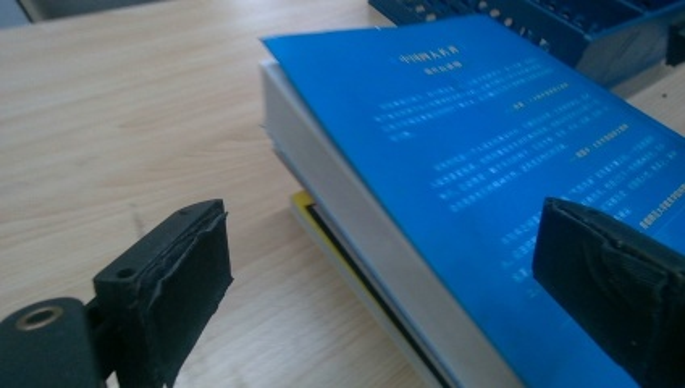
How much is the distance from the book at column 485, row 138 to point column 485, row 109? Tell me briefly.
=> About 2 cm apart.
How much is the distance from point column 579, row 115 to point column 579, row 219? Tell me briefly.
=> About 13 cm apart.
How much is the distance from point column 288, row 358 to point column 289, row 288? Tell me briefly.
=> About 4 cm apart.
